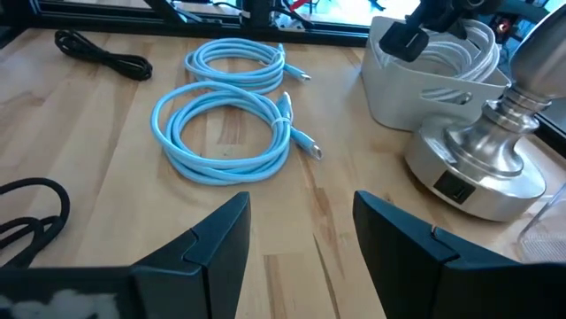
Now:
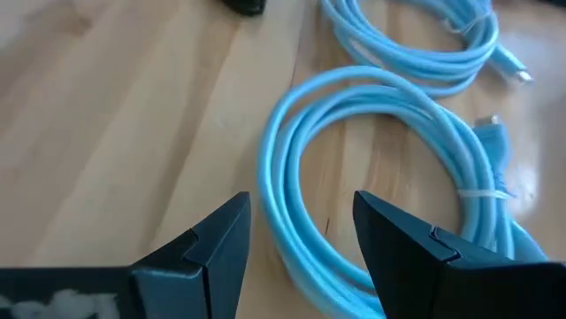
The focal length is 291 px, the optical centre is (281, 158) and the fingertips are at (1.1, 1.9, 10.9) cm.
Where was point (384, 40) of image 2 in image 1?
[220, 73]
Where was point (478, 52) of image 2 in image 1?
[271, 67]
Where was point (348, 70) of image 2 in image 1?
[193, 84]
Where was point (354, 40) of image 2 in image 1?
[203, 77]
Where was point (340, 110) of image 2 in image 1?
[198, 106]
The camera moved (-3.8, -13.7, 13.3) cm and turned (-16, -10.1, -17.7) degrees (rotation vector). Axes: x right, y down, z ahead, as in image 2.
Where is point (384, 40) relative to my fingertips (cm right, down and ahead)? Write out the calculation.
In image 1: (220, 73)
Lens distortion: small
With the camera's turn undone = (220, 73) rotated by (16, 10.1, 17.7) degrees = (313, -32)
Parallax in y = -32 - 40 = -72 px
Pixels from centre = -32 - 158 = -190 px
Depth = (focal length * move down - pixels from centre * move ahead) / parallax = (291 * (-13.7) - (-190) * 13.3) / (-72) = (-3986.7 - (-2527)) / (-72) = -1459.7 / (-72) = 20.3 cm
Right of the camera = (x - centre x) * depth / focal length = (384 - 281) * 20.3 / 291 = 7.2 cm
Down from the camera = (y - centre y) * depth / focal length = (40 - 158) * 20.3 / 291 = -8.2 cm
From the fingertips = (right, down, depth) - fingertips = (7.2, -8.2, 20.3) - (1.1, 1.9, 10.9) = (6.1, -10.1, 9.4) cm
Between the fingers? no
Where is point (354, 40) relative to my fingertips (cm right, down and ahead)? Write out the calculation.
In image 1: (203, 77)
Lens distortion: small
With the camera's turn undone = (203, 77) rotated by (16, 10.1, 17.7) degrees = (293, -31)
Parallax in y = -31 - 40 = -71 px
Pixels from centre = -31 - 158 = -189 px
Depth = (focal length * move down - pixels from centre * move ahead) / parallax = (291 * (-13.7) - (-189) * 13.3) / (-71) = (-3986.7 - (-2513.7)) / (-71) = -1473 / (-71) = 20.7 cm
Right of the camera = (x - centre x) * depth / focal length = (354 - 281) * 20.7 / 291 = 5.2 cm
Down from the camera = (y - centre y) * depth / focal length = (40 - 158) * 20.7 / 291 = -8.4 cm
From the fingertips = (right, down, depth) - fingertips = (5.2, -8.4, 20.7) - (1.1, 1.9, 10.9) = (4.1, -10.3, 9.8) cm
Between the fingers? no
